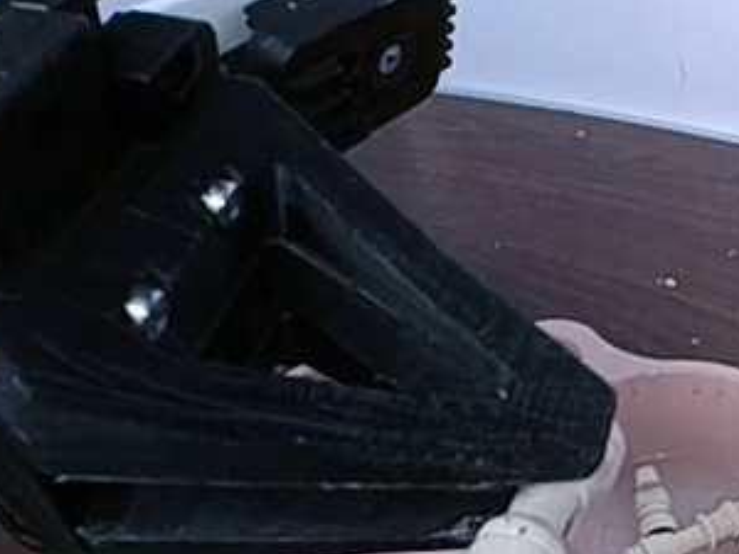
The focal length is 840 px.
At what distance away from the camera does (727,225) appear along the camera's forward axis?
51.4 cm

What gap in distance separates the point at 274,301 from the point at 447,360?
3.4 centimetres

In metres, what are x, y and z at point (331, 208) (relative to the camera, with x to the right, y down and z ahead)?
(-0.006, -0.010, 0.122)

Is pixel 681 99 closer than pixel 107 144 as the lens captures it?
No

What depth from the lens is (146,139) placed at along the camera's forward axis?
0.121 meters

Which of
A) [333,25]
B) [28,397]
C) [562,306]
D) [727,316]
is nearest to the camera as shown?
[28,397]

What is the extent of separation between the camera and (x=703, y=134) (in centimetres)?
61.9

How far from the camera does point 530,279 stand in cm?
52.7

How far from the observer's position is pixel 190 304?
0.368 feet

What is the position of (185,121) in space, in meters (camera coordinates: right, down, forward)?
(-0.028, -0.024, 0.124)

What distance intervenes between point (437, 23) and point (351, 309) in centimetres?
9.0

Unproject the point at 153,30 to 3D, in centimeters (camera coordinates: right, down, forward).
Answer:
(-3.3, -3.8, 12.3)

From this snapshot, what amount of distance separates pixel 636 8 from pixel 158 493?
24.18 inches

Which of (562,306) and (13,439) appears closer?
(13,439)

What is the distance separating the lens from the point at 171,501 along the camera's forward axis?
0.122m

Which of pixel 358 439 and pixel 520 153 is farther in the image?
pixel 520 153

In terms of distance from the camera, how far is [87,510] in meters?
0.122

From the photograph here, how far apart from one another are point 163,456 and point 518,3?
688 millimetres

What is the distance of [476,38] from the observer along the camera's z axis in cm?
77.3

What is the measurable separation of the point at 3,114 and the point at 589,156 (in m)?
0.581

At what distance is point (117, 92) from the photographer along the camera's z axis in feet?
0.384

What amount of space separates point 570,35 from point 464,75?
147 mm

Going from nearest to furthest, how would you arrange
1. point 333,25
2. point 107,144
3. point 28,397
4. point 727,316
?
point 28,397
point 107,144
point 333,25
point 727,316
